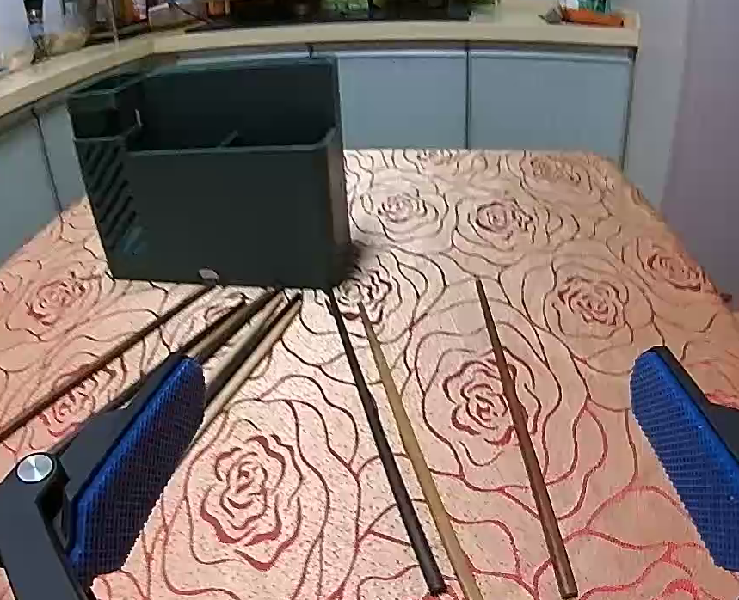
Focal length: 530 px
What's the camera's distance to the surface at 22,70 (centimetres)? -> 102.9 centimetres.
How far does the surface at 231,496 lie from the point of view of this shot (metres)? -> Roughly 0.255 metres.
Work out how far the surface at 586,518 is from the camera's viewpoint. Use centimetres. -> I'd say 22.7 centimetres.
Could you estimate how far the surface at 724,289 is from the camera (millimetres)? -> Roughly 986 millimetres from the viewpoint.
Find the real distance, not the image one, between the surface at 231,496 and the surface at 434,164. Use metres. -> Just about 0.460 metres.
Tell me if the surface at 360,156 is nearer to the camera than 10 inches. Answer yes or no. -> no
